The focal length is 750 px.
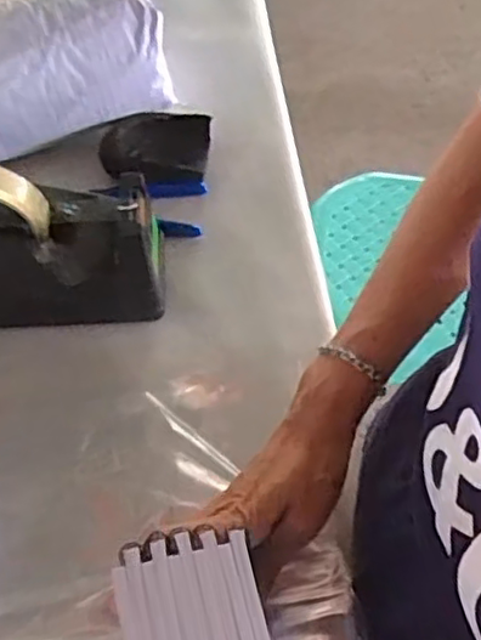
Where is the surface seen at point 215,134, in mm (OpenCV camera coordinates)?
(-21, -157, 633)

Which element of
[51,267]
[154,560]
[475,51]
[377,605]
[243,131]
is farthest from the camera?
[475,51]

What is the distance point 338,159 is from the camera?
5.527 feet

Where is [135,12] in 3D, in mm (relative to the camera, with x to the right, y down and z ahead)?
(-78, -229, 559)

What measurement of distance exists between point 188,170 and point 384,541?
337 millimetres

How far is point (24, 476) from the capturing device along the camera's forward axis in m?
0.487

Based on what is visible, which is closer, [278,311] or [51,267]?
[51,267]

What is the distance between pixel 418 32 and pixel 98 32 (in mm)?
1393

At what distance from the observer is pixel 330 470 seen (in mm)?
413

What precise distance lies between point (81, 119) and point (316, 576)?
0.386 metres

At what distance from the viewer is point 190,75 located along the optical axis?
0.660 meters

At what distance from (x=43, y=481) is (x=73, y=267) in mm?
140

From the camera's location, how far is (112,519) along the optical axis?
471 millimetres

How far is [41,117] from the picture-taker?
1.907 feet

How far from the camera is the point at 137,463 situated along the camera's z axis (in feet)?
1.605

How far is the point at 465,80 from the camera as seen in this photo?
5.514ft

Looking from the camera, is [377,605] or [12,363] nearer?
[377,605]

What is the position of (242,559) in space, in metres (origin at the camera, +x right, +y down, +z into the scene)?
(0.001, 0.109, 0.342)

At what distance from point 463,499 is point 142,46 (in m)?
0.414

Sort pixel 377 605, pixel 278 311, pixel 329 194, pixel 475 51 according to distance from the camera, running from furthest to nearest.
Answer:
pixel 475 51 → pixel 329 194 → pixel 278 311 → pixel 377 605

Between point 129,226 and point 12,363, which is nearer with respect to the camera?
point 129,226

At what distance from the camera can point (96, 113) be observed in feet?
1.961

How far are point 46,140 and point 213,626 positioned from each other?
1.360 feet
